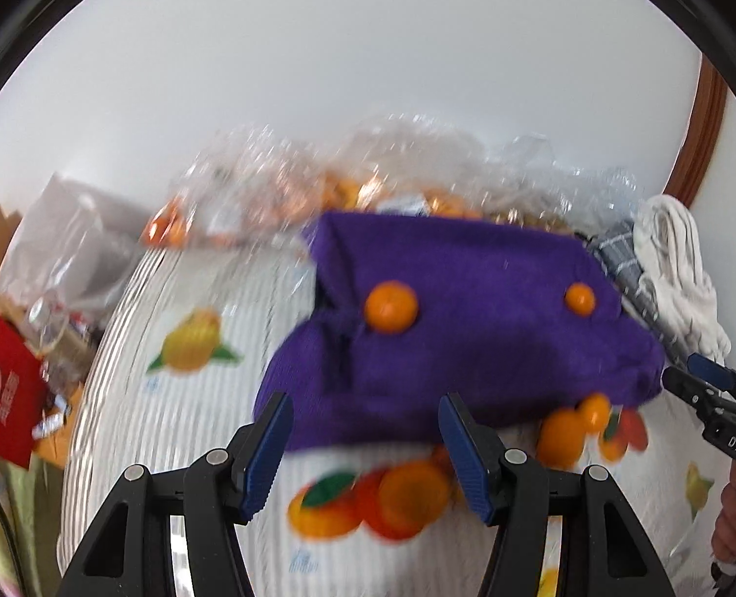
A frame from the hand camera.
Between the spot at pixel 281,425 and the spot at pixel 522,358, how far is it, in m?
approx. 0.211 metres
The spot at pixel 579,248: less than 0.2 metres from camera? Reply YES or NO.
NO
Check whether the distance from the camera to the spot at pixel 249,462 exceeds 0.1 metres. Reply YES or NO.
NO
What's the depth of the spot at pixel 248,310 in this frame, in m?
approx. 0.246 metres
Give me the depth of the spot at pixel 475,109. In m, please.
approx. 0.327 metres
